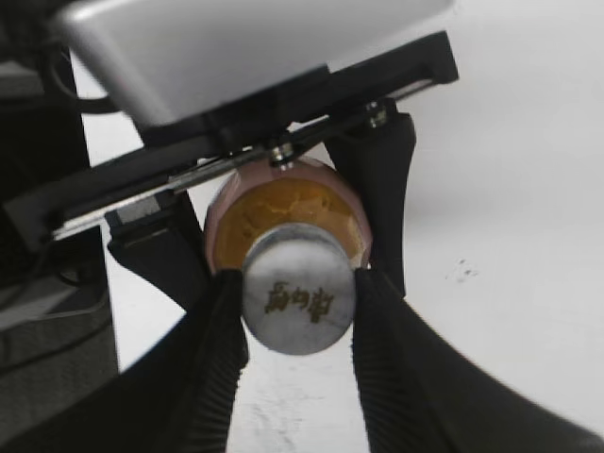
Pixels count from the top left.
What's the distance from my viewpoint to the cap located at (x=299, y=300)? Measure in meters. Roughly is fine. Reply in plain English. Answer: Estimated at 0.11 metres.
